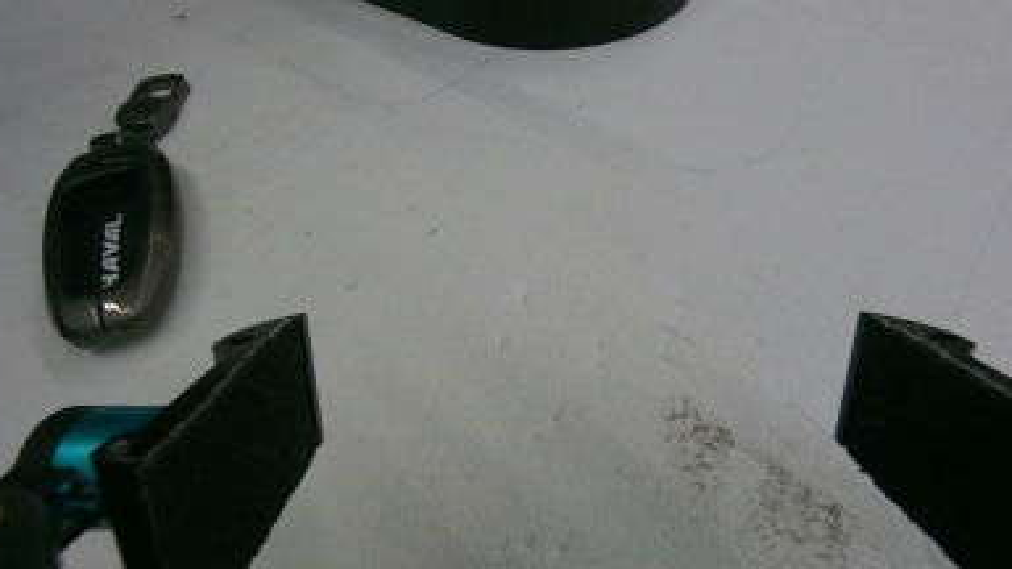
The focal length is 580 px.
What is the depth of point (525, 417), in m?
0.15
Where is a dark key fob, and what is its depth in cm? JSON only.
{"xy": [112, 230], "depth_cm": 18.2}
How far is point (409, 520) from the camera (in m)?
0.14
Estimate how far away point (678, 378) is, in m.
0.16
